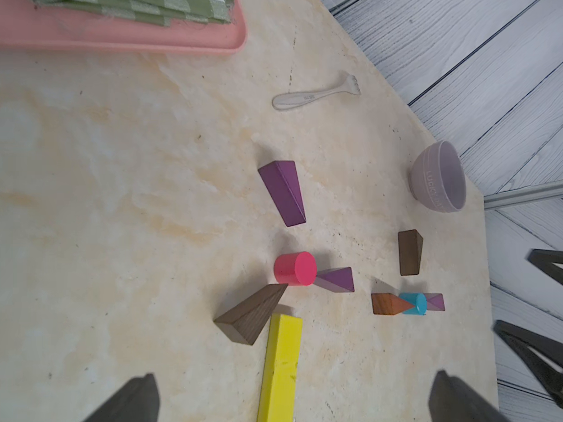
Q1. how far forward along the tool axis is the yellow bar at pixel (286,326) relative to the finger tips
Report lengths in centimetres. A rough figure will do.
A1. 14 cm

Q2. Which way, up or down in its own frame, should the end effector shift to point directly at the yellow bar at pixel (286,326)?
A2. down

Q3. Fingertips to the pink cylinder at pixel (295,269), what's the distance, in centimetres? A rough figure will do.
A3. 18 cm

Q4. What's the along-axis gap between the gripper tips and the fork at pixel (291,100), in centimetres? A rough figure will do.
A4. 31 cm

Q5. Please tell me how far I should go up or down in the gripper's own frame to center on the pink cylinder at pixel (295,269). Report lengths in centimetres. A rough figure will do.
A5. 8 cm down

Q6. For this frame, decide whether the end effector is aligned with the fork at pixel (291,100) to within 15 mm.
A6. nope

